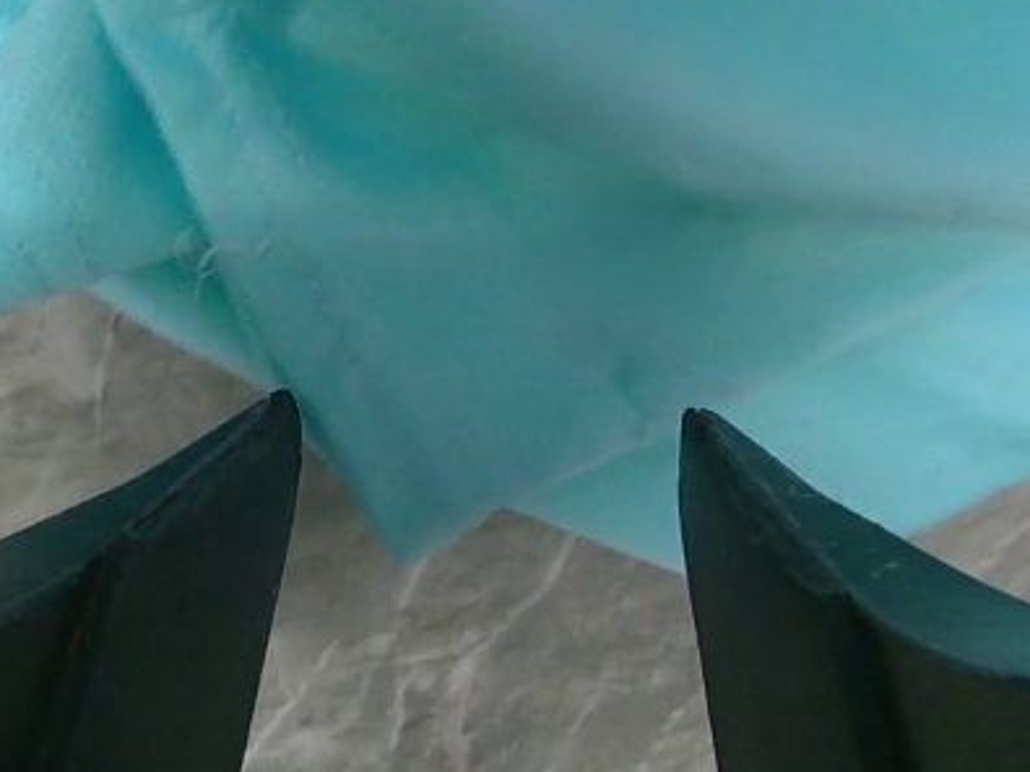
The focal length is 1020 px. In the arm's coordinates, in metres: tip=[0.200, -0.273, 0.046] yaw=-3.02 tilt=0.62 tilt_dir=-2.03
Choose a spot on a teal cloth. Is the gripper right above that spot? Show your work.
Teal cloth: pixel (534, 66)
Spot straight below the gripper: (453, 380)
Error right in the image ~ 0.012 m
Error up in the image ~ 0.050 m
Image right, in the arm's axes = (cos(yaw), sin(yaw)) = (cos(-3.02), sin(-3.02)) = (-0.993, -0.121)
Image up, in the arm's axes = (-sin(yaw), cos(yaw)) = (0.121, -0.993)
Move = error right * image right + error up * image up = 0.012 * (-0.993, -0.121) + 0.050 * (0.121, -0.993) = (-0.006, -0.051) m
Goal = tip + move = (0.200, -0.273) + (-0.006, -0.051) = (0.194, -0.324) m
Distance to move = sqrt((-0.006)**2 + (-0.051)**2) = 0.051 m
Lined up (within 0.02 m)? 0.051 >= 0.02, so no
